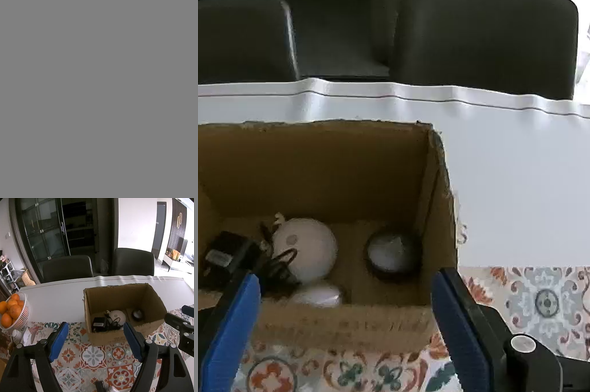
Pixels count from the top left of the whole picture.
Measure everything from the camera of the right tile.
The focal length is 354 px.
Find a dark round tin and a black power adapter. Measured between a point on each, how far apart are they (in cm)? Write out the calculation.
Dark round tin: at (393, 253), depth ≈ 33.0 cm
Black power adapter: at (224, 255), depth ≈ 32.8 cm
Difference in the image plane ≈ 16.4 cm
Depth difference = 33.0 - 32.8 = 0.2 cm
Distance = sqrt(difference in the image plane^2 + depth difference^2) = sqrt(16.4^2 + 0.2^2) = 16.4 cm
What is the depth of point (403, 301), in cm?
32.6
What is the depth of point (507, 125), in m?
0.467
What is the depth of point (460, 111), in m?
0.491
